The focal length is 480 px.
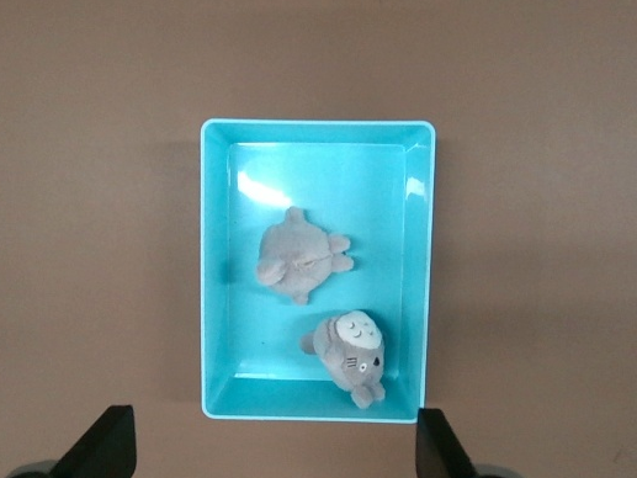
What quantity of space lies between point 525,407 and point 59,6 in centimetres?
77.1

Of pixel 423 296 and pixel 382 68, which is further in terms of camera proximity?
pixel 382 68

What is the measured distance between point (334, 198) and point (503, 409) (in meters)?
0.349

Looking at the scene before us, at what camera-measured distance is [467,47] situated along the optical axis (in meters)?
0.588

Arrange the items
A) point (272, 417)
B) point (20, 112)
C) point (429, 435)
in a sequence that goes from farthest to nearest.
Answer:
point (20, 112) → point (272, 417) → point (429, 435)

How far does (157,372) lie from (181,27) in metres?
0.434

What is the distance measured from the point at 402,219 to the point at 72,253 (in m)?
0.420

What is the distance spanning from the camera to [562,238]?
60.3cm

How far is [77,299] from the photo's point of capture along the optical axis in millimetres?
601

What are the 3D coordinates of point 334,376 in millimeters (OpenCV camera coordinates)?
(18, 157, 540)

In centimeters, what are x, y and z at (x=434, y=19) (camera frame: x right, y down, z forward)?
(13.9, -26.5, 58.6)

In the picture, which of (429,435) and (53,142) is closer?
(429,435)

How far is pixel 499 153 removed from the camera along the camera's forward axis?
596 millimetres

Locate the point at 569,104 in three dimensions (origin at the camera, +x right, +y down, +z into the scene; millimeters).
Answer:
(307, -164, 593)

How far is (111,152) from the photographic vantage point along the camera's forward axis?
591 mm

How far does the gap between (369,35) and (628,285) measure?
1.479 ft

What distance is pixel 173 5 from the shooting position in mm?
582

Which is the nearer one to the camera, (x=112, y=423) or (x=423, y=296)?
(x=112, y=423)

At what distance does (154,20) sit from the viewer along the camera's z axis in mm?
582

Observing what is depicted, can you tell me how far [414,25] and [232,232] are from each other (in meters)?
0.336

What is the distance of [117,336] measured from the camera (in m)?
0.604

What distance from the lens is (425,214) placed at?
1.693 feet

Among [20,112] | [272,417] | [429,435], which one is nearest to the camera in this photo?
[429,435]
